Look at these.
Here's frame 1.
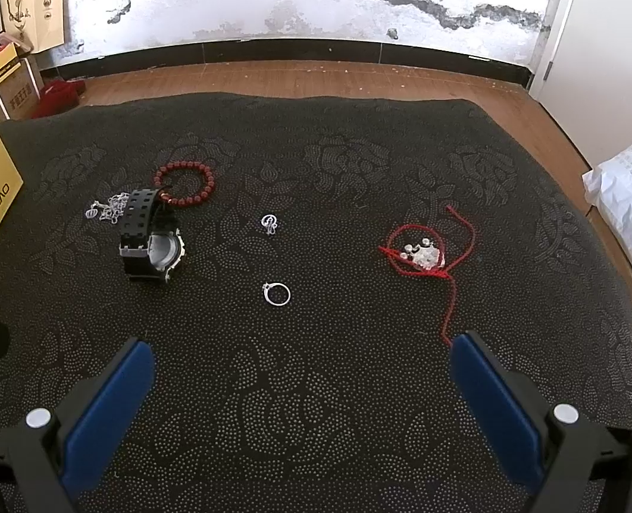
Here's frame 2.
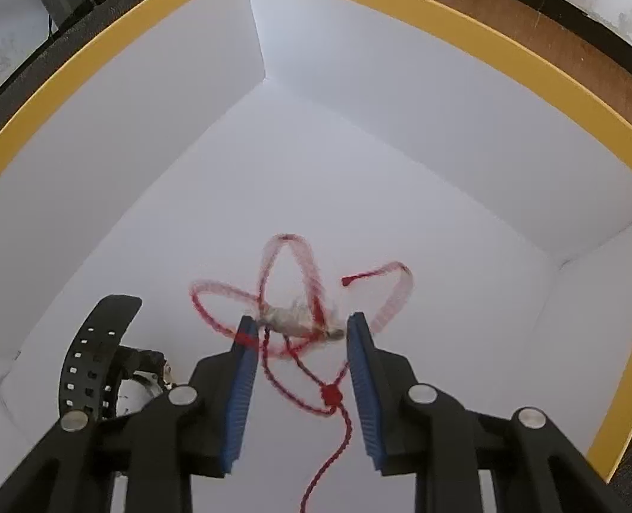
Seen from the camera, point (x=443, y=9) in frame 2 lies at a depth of 11 centimetres.
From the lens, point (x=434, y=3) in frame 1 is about 124 centimetres away.
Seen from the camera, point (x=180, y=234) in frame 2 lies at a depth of 20 centimetres.
